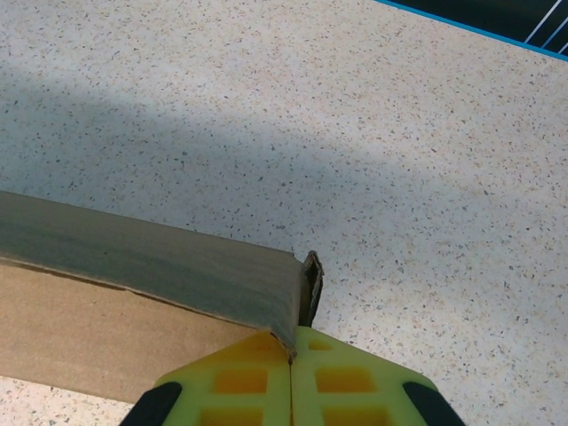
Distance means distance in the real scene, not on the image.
Between the point at (475, 185) and the point at (101, 121), what's the distance?

340 millimeters

Between the point at (133, 27) and the point at (421, 169), what's the distance?

322 millimeters

Between the point at (330, 235) and the point at (218, 136), what's the distance?

134 millimeters

What distance separates the point at (218, 136) from the camera?

313 millimeters

Which object has the greater depth, the point at (133, 27) or the point at (421, 169)?

the point at (133, 27)

For this image, determine the depth of the point at (475, 185).

303 millimeters

What's the range from the camera to the point at (101, 121)?

316 millimeters

Distance from camera to the point at (477, 303): does it exceed 200 millimeters? Reply YES or NO.

YES

